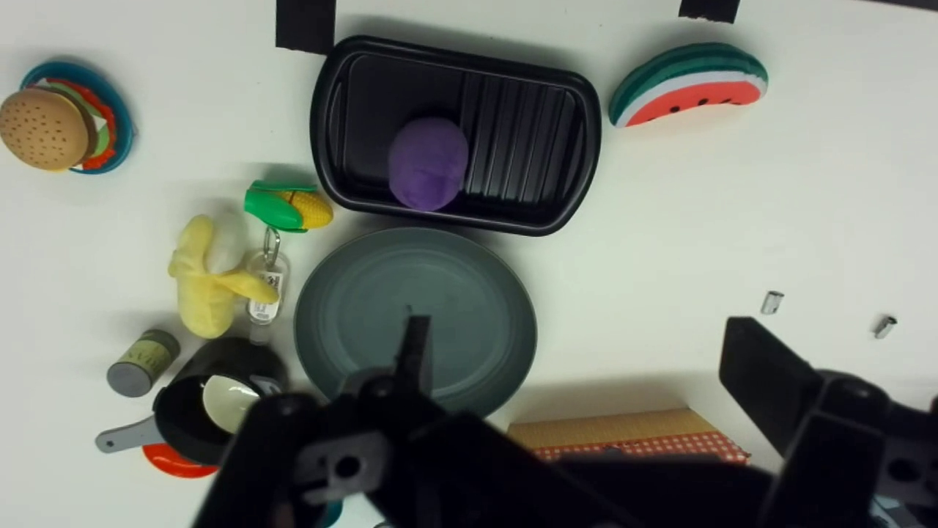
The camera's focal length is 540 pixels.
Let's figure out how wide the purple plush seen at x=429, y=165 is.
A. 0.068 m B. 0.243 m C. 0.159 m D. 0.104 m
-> A. 0.068 m
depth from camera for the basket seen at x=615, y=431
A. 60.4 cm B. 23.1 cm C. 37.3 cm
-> A. 60.4 cm
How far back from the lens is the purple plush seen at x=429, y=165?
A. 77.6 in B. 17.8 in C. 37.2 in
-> B. 17.8 in
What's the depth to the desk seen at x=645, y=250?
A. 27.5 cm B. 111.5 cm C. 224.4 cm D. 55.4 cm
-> D. 55.4 cm
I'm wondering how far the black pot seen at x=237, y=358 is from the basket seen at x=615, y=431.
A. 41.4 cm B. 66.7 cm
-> A. 41.4 cm
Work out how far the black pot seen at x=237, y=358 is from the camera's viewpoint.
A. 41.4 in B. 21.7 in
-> B. 21.7 in
